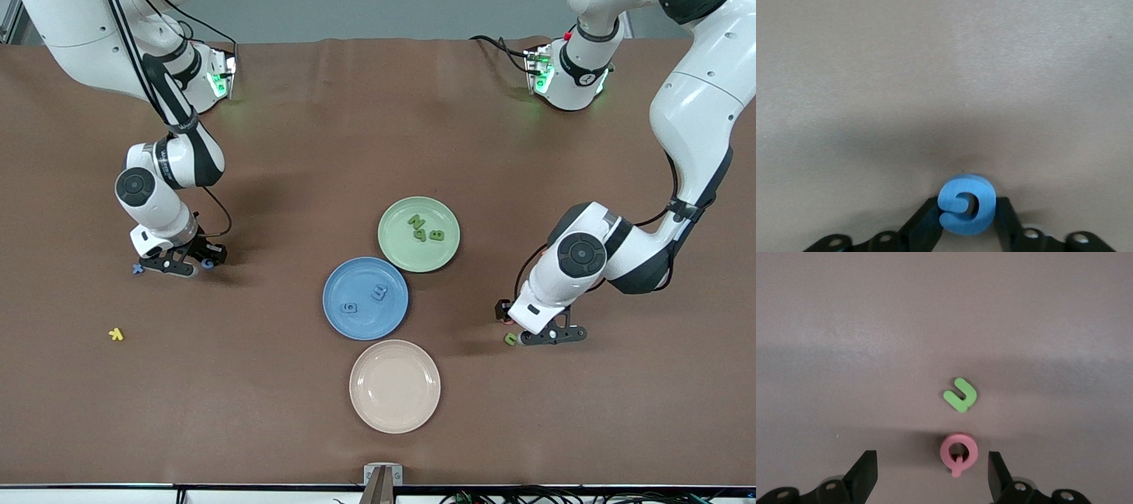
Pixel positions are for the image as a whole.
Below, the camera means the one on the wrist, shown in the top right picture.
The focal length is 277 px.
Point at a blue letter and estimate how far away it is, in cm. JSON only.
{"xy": [966, 204], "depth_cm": 14.4}
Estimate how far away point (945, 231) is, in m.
0.155
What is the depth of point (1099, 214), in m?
0.154
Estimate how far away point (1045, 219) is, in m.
0.155
